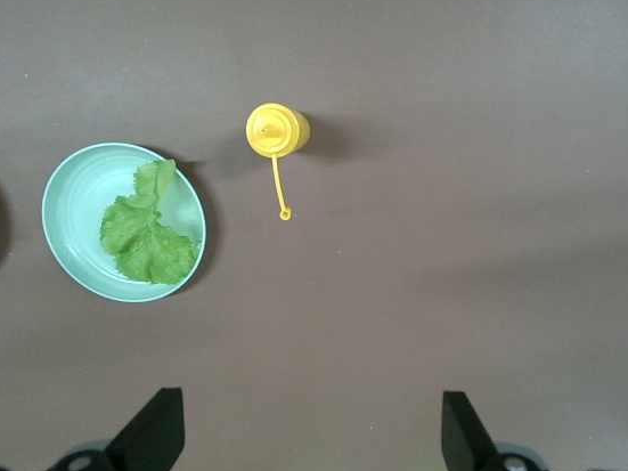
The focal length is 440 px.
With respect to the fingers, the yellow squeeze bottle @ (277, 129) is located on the left.
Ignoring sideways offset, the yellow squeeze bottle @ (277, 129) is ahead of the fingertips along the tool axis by 9.2 inches.
